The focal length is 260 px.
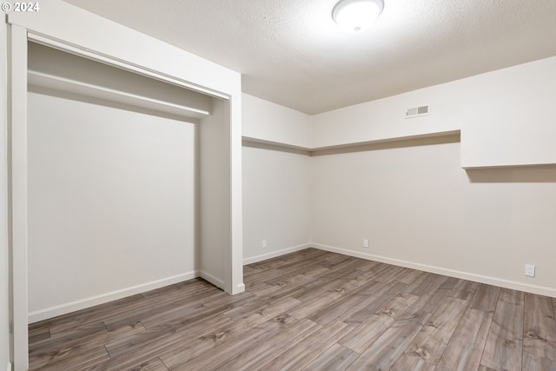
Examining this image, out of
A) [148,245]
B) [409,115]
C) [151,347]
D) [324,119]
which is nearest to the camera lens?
[151,347]

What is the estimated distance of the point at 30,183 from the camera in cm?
231

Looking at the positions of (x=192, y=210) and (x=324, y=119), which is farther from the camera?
(x=324, y=119)

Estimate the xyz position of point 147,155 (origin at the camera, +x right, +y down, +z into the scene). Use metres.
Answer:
(-1.56, -0.35, 3.05)

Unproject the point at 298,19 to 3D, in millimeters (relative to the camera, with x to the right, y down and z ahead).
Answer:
(166, -1347, 2080)

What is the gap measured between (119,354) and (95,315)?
776 mm

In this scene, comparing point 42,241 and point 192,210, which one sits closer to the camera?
point 42,241

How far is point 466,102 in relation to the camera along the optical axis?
314 cm

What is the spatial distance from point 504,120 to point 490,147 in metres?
0.31

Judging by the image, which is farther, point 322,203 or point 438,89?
point 322,203

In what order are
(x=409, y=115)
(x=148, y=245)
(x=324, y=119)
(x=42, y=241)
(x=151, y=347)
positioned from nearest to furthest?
1. (x=151, y=347)
2. (x=42, y=241)
3. (x=148, y=245)
4. (x=409, y=115)
5. (x=324, y=119)

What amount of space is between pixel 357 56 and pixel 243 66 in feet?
4.07

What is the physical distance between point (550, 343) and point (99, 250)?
4076mm

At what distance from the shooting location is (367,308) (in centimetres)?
261

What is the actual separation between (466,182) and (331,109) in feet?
7.59

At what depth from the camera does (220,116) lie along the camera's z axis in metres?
3.13

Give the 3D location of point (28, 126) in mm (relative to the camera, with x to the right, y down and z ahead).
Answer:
(-2250, -532, 2309)

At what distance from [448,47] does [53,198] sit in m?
4.05

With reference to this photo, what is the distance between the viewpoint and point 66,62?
231cm

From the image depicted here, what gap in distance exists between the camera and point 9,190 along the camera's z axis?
1.67 m

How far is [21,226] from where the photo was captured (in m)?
1.69

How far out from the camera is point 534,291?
114 inches

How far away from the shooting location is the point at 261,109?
400 centimetres
